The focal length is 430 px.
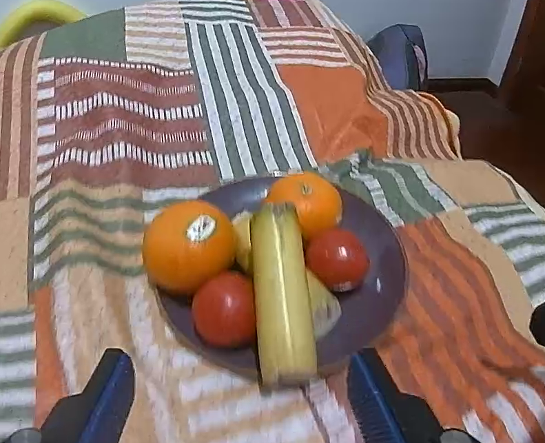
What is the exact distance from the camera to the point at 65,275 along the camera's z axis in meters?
0.28

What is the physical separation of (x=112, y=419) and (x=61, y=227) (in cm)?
25.9

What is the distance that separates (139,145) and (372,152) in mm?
256

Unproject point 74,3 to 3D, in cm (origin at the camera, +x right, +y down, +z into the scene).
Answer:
(-56.0, -64.7, 102.0)

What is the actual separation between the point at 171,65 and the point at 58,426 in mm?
495

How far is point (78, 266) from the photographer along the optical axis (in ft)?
0.94

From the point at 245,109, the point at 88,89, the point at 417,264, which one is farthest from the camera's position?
the point at 245,109

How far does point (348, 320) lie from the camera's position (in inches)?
11.55

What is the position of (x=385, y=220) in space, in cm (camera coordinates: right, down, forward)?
(9.5, -0.2, 34.7)

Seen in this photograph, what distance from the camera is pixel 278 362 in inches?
8.87

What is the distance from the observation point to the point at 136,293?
303 mm

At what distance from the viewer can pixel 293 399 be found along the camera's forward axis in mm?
247

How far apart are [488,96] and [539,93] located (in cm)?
34.0

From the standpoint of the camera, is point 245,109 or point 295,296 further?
point 245,109

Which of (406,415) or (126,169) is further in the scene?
(126,169)

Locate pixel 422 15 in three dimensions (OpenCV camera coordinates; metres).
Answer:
(0.653, -0.888, 1.588)

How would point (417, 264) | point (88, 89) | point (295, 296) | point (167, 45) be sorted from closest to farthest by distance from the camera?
point (295, 296) < point (417, 264) < point (88, 89) < point (167, 45)

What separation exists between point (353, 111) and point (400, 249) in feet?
0.69

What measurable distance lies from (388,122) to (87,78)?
0.35m

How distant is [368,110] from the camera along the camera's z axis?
0.48 metres

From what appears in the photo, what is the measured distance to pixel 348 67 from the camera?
55.7cm

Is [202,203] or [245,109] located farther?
[245,109]

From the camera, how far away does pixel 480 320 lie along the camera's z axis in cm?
29.8
